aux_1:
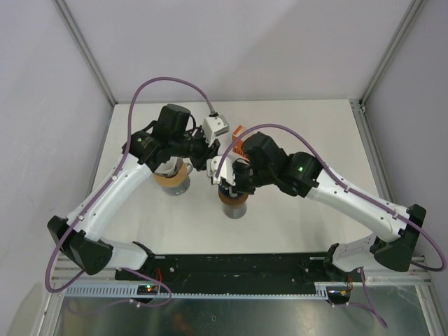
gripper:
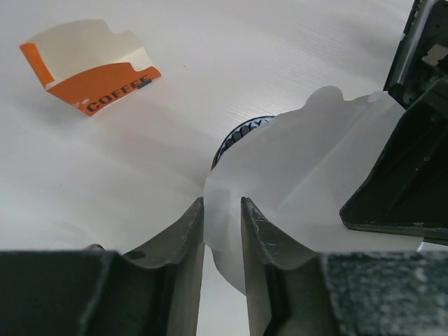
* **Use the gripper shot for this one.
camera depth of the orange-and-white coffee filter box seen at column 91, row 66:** 30 cm.
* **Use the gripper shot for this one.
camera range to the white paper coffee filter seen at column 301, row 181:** 19 cm.
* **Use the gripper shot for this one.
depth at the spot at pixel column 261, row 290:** 7 cm.
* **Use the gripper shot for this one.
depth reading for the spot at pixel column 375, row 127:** 17 cm.
